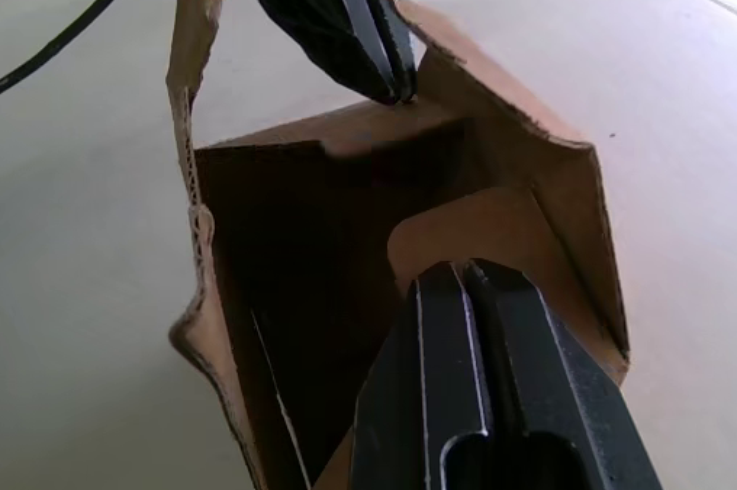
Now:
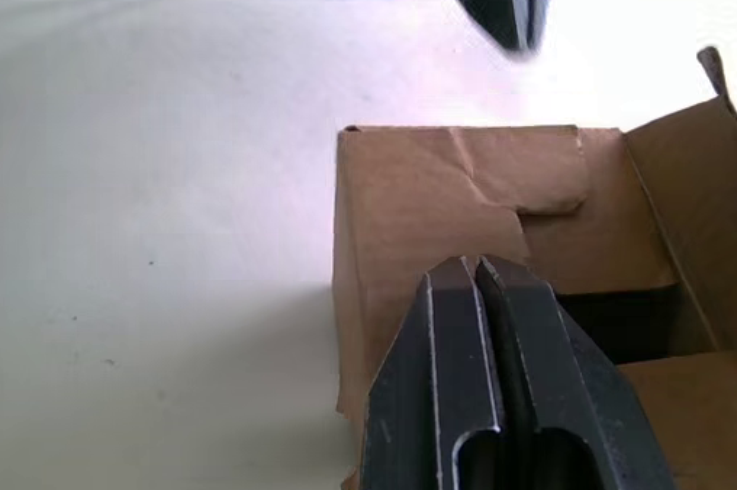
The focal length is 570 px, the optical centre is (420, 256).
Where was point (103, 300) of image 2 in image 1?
[99, 356]
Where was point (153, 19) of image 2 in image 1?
[113, 140]
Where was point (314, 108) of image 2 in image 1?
hidden
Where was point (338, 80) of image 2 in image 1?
hidden
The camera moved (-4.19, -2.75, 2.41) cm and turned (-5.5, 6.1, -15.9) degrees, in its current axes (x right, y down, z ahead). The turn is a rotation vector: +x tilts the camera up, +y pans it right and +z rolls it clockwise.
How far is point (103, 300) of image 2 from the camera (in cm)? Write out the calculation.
Match in image 1: (99, 356)
Lens distortion: small
With the camera's turn undone = (99, 356) rotated by (5.5, -6.1, 15.9) degrees = (7, 200)
Parallax in y = 200 - 300 = -100 px
Pixels from centre = 200 - 256 = -56 px
Depth = (focal length * move down - pixels from centre * move ahead) / parallax = (570 * (-2.75) - (-56) * 2.41) / (-100) = (-1567.5 - (-134.96)) / (-100) = -1432.54 / (-100) = 14.3 cm
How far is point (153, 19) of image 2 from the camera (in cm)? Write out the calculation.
Match in image 1: (113, 140)
Lens distortion: small
With the camera's turn undone = (113, 140) rotated by (5.5, -6.1, 15.9) degrees = (76, -25)
Parallax in x = 76 - 153 = -77 px
Pixels from centre = 76 - 420 = -344 px
Depth = (focal length * move right - pixels from centre * move ahead) / parallax = (570 * (-4.19) - (-344) * 2.41) / (-77) = (-2388.3 - (-829.04)) / (-77) = -1559.26 / (-77) = 20.3 cm
